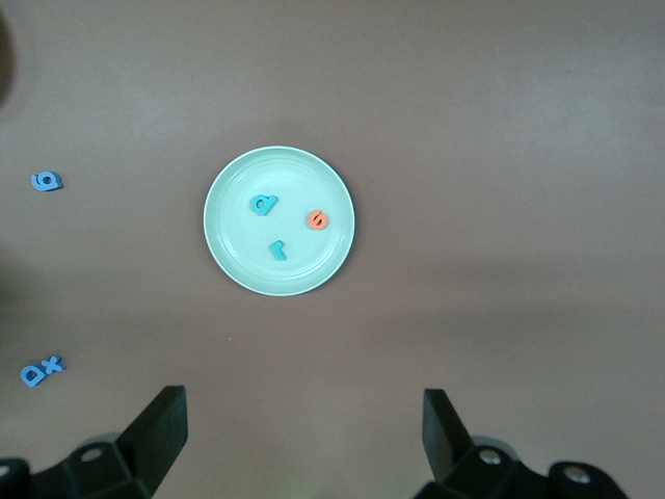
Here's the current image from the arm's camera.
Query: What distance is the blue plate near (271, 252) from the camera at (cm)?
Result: 55.5 centimetres.
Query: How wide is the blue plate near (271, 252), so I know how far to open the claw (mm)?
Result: 197 millimetres.
